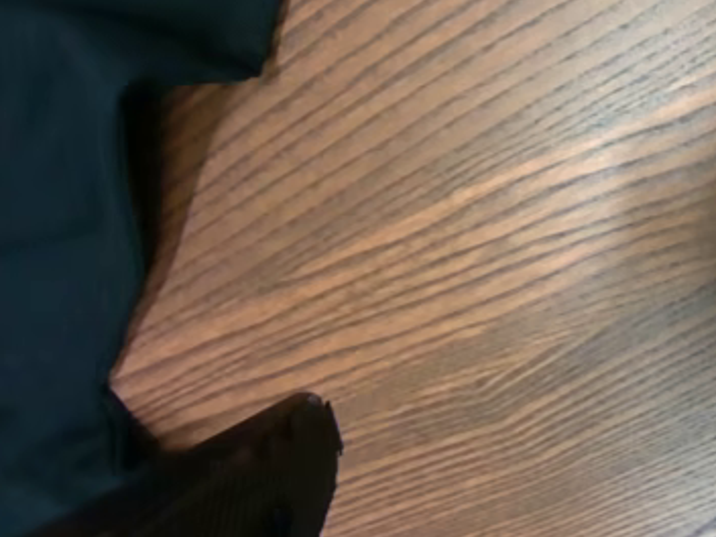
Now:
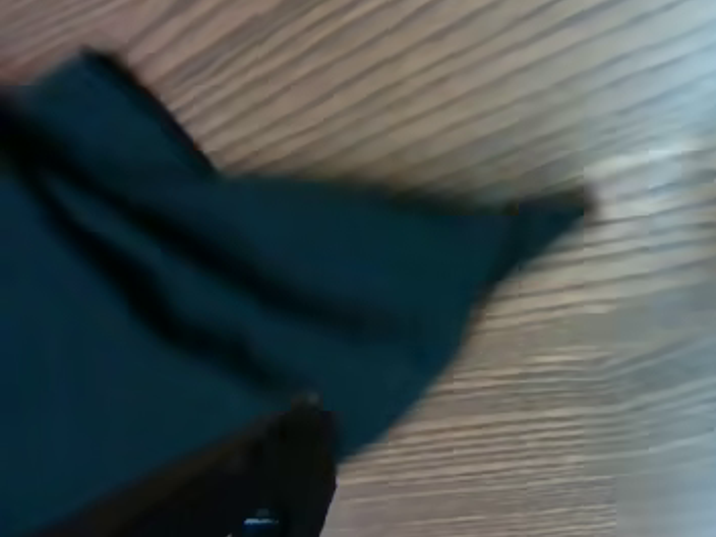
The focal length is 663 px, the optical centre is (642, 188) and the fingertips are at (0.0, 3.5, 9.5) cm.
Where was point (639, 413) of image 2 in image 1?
[527, 424]
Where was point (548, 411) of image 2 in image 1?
[443, 441]
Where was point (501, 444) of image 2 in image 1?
[403, 483]
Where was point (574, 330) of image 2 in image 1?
[455, 357]
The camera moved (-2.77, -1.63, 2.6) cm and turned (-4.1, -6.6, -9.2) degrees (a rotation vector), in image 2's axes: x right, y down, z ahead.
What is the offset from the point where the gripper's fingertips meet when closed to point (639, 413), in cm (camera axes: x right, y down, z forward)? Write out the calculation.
In image 1: (527, 424)
Lens distortion: small
With the camera's turn undone = (527, 424) rotated by (4.1, 6.6, 9.2) degrees = (575, 354)
Shift in x = 575 - 639 = -64 px
Pixels from centre = 575 - 642 = -67 px
Depth = (focal length * move right - pixels from centre * move ahead) / shift = (663 * (-2.77) - (-67) * 2.6) / (-64) = (-1836.51 - (-174.2)) / (-64) = -1662.31 / (-64) = 26.0 cm
Right of the camera = (x - centre x) * depth / focal length = (639 - 642) * 26.0 / 663 = -0.1 cm
Down from the camera = (y - centre y) * depth / focal length = (413 - 188) * 26.0 / 663 = 8.8 cm
Offset = (right, down, depth) - fingertips = (-0.1, 8.8, 26.0) - (0.0, 3.5, 9.5) = (-0.1, 5.3, 16.5) cm
Between the fingers? no
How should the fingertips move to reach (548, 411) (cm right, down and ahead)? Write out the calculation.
In image 1: (443, 441)
Lens distortion: small
With the camera's turn undone = (443, 441) rotated by (4.1, 6.6, 9.2) degrees = (495, 355)
Shift in y = 355 - 411 = -56 px
Pixels from centre = 355 - 188 = 167 px
Depth = (focal length * move down - pixels from centre * move ahead) / shift = (663 * (-1.63) - 167 * 2.6) / (-56) = (-1080.69 - 434.2) / (-56) = -1514.89 / (-56) = 27.1 cm
Right of the camera = (x - centre x) * depth / focal length = (548 - 642) * 27.1 / 663 = -3.8 cm
Down from the camera = (y - centre y) * depth / focal length = (411 - 188) * 27.1 / 663 = 9.1 cm
Offset = (right, down, depth) - fingertips = (-3.8, 9.1, 27.1) - (0.0, 3.5, 9.5) = (-3.8, 5.6, 17.6) cm
Between the fingers? no
